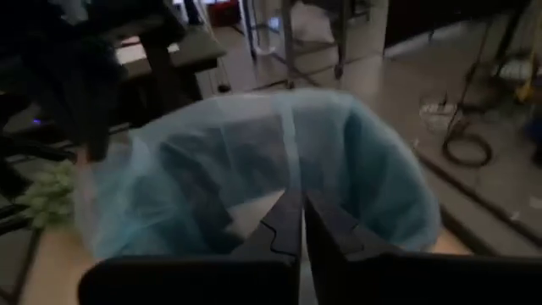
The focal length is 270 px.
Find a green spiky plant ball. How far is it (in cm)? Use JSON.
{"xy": [47, 200], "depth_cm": 47.8}
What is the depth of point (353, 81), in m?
2.994
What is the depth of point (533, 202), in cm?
152.8
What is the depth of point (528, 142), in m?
1.905
